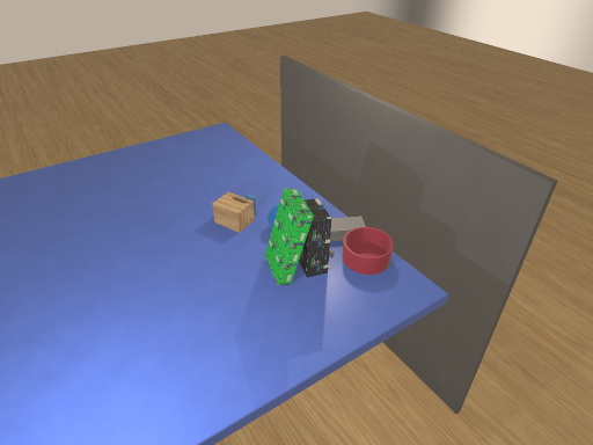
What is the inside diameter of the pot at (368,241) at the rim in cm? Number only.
10

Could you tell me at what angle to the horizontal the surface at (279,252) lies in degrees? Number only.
75

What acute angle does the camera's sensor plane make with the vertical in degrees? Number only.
37

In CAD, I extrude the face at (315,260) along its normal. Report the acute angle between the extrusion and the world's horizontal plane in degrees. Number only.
0

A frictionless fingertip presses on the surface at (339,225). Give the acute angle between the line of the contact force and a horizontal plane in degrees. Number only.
88

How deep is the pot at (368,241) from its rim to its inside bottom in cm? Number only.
5

